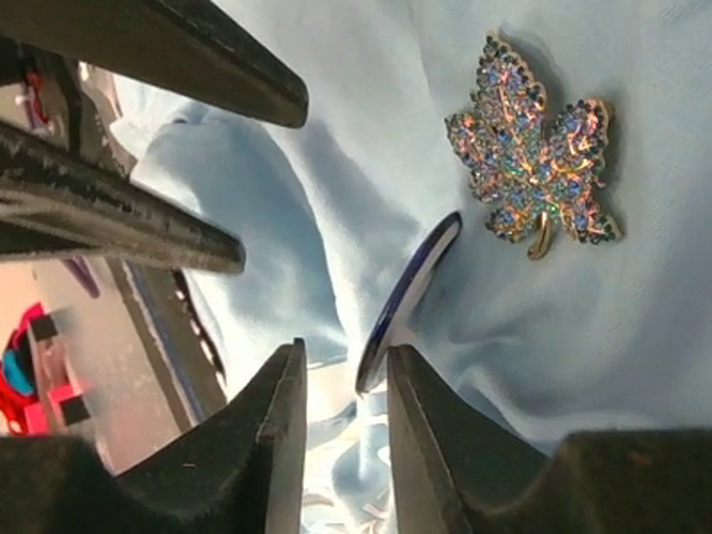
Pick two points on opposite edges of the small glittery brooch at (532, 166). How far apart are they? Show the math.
Physical size: about 3.6 cm
Endpoints: (523, 60), (540, 258)
Apparent size = sqrt((540 - 523)^2 + (258 - 60)^2) = 199 px
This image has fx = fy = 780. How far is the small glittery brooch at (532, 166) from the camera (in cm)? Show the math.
Depth = focal length * physical size / apparent size = 780 * 3.6 / 199 = 14.1 cm
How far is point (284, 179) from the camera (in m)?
0.226
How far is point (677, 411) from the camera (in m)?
0.128
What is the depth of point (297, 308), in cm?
20.8
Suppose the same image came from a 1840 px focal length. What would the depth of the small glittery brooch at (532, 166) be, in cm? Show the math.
Depth = focal length * physical size / apparent size = 1840 * 3.6 / 199 = 33.3 cm
